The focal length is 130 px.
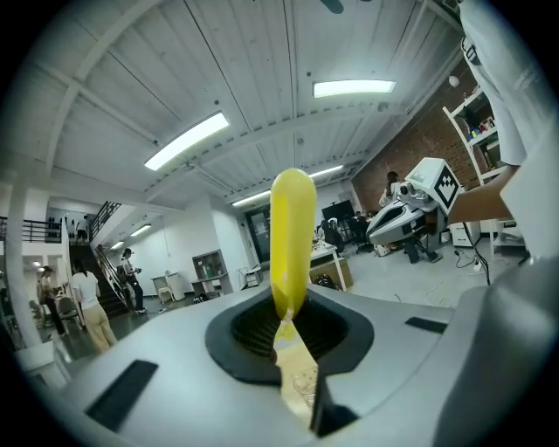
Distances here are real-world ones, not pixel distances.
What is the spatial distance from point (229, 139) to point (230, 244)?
275.7 cm

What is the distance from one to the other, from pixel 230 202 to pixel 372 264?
426.6 cm

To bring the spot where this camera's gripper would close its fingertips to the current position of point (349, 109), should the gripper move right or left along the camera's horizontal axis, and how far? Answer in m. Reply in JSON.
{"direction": "right", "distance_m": 1.229}

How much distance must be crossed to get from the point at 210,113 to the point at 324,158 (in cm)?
325.1

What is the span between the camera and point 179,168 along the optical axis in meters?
1.990

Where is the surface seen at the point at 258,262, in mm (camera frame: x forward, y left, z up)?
(4798, 890, -1577)

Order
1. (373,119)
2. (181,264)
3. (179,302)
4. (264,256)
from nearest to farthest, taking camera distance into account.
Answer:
(373,119) → (179,302) → (181,264) → (264,256)

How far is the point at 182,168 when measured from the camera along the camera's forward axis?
198.6 cm

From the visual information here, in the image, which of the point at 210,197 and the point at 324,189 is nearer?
the point at 210,197

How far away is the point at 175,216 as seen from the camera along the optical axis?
3.308 meters

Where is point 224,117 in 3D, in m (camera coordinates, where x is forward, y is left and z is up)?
(1.093, 0.585, 1.065)

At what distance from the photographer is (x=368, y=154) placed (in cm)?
367.0

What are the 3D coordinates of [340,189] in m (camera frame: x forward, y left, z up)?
(4.844, -2.282, 1.204)

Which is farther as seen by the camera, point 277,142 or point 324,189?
point 324,189

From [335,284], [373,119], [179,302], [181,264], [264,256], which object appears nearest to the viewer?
[335,284]

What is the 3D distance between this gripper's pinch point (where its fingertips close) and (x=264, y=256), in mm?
4865

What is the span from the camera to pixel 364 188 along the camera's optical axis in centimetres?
454.7

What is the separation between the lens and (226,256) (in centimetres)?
327.8

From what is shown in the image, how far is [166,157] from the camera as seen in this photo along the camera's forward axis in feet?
3.948

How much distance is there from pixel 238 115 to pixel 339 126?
6.837ft

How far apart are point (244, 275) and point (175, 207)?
2.770 metres

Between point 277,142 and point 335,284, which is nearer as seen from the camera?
point 335,284

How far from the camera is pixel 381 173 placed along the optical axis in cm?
341.1

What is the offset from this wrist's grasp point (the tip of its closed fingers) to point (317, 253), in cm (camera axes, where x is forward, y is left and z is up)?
(193.0, -56.4, -47.7)

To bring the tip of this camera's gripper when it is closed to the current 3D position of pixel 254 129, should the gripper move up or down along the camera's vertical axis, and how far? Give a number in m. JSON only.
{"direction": "up", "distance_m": 1.533}

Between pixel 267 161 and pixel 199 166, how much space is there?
1.543 meters

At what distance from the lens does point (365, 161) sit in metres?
3.916
